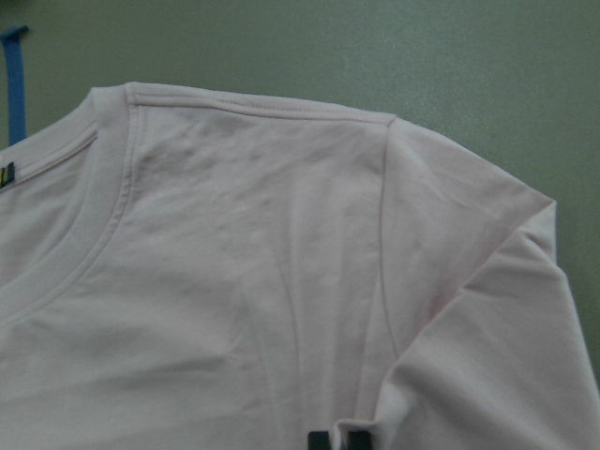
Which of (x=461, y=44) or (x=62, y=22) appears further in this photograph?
(x=62, y=22)

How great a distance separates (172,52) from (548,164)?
0.187m

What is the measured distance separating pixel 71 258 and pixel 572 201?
22.0 cm

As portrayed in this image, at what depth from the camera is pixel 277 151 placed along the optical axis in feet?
0.659

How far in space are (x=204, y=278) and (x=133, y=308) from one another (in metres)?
0.035

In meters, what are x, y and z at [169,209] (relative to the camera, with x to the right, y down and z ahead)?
(-0.062, -0.007, 0.202)

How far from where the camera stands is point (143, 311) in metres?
0.191

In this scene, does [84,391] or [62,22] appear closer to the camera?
[84,391]

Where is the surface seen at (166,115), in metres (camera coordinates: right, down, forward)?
(-0.067, -0.054, 0.216)

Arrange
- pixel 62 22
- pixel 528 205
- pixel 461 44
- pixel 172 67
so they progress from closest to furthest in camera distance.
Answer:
pixel 528 205 → pixel 461 44 → pixel 172 67 → pixel 62 22

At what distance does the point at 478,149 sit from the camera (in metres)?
0.185

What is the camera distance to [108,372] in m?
0.187

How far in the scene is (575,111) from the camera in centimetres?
18.2

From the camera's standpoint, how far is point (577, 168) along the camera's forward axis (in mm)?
176

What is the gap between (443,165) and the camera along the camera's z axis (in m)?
0.184

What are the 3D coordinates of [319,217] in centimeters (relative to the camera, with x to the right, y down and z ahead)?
(0.8, -0.2, 18.9)

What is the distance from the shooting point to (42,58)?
24.1cm

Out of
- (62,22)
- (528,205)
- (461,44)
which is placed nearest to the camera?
(528,205)

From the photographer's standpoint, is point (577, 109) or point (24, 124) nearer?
point (577, 109)

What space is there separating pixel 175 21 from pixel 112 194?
10.0 cm

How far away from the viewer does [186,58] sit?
8.83 inches

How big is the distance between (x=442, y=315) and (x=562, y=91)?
11.0 cm

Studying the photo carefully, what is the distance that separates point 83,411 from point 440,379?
0.485 ft
